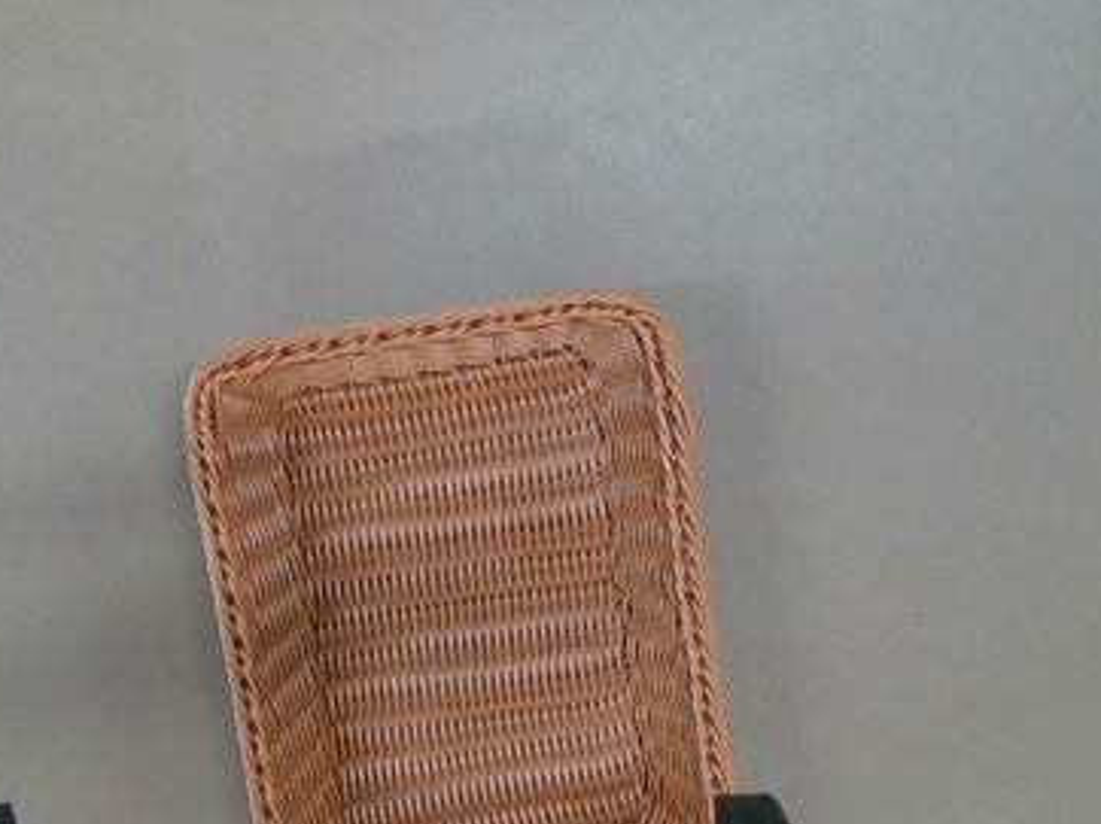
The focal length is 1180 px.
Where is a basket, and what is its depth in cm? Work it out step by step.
Location: (451, 515)
Opposite edges: (232, 676), (707, 605)
Size in the image = sqrt((707 - 232)**2 + (676 - 605)**2) = 480 px
Actual size ~ 24.2 cm
Depth = focal length * actual size / size in the image = 1180 * 24.2 / 480 = 59.5 cm
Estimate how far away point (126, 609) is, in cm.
65.0
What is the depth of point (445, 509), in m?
0.632
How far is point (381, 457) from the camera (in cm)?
63.0
